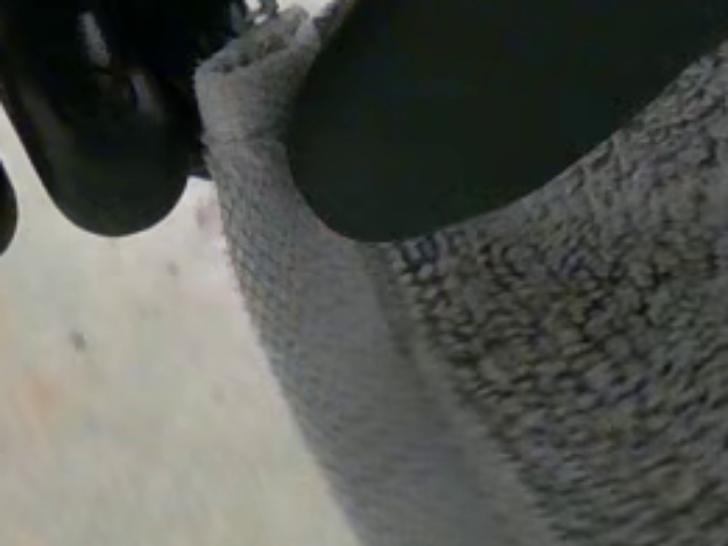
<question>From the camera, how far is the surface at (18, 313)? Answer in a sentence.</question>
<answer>From the lens, the surface at (18, 313) is about 59.2 centimetres away.</answer>
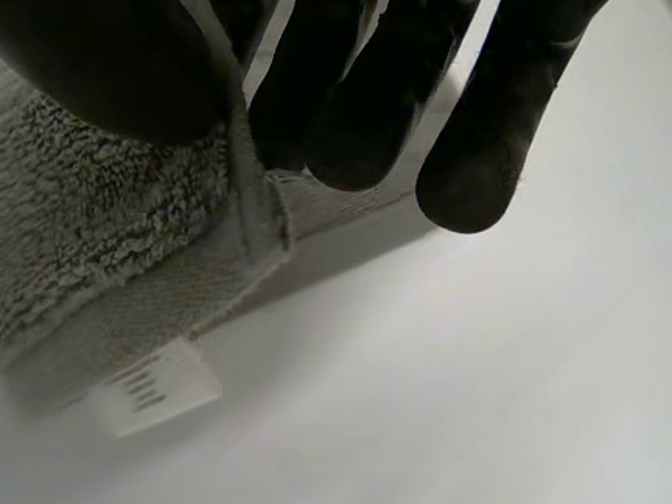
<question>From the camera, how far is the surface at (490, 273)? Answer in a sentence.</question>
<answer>From the lens, the surface at (490, 273) is about 34.3 centimetres away.</answer>
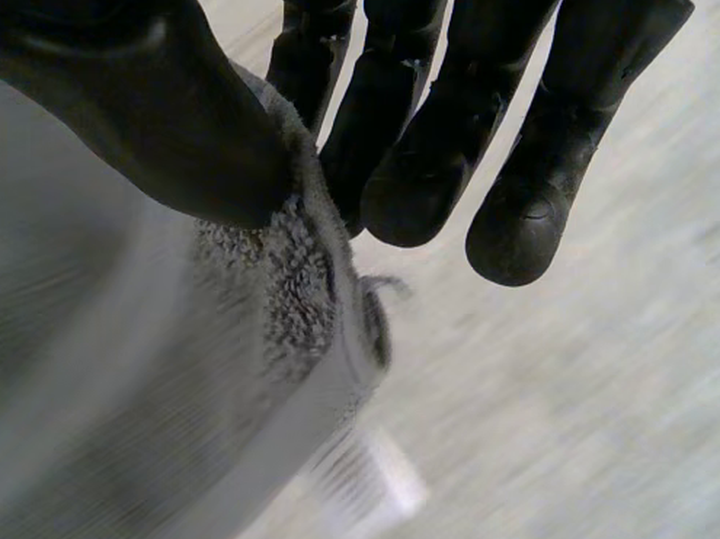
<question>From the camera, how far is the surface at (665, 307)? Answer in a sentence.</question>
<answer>From the lens, the surface at (665, 307) is about 55.6 centimetres away.</answer>
